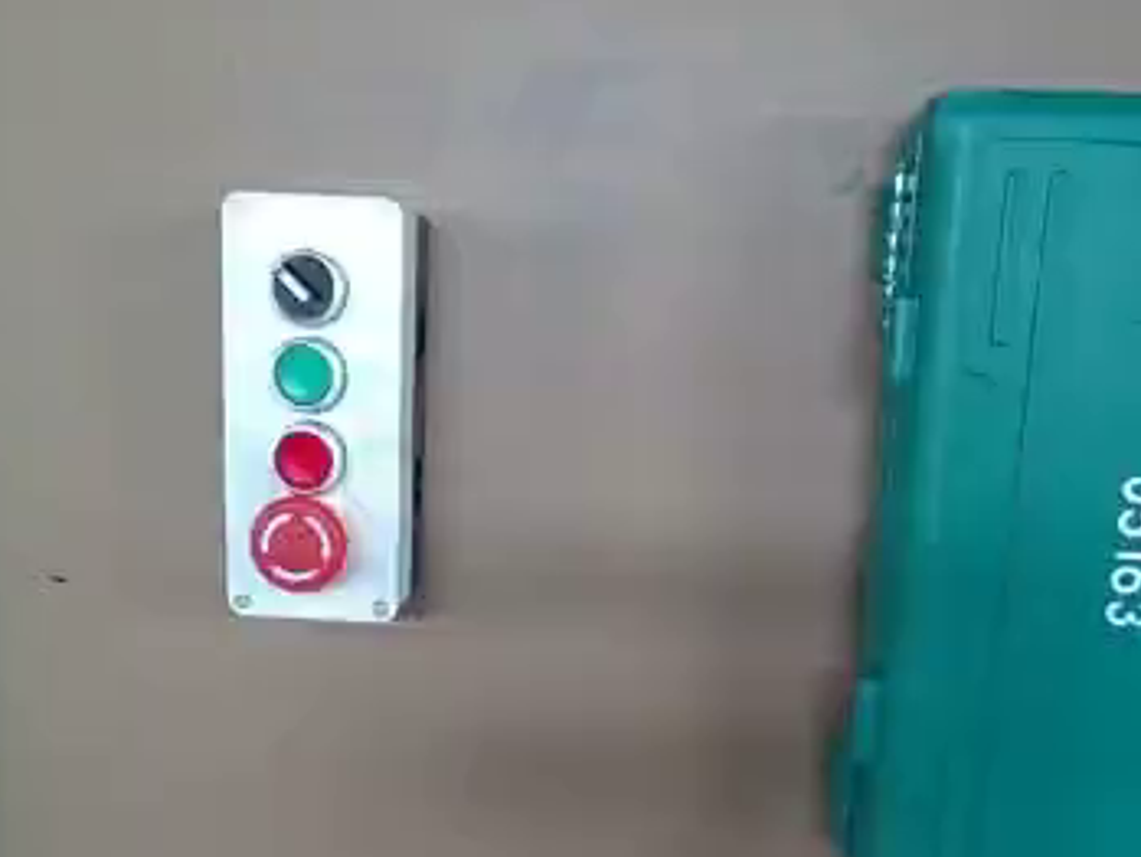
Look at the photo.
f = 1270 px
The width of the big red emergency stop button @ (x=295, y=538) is 37 mm.
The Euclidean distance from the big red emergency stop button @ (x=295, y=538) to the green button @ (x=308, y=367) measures 67 mm.
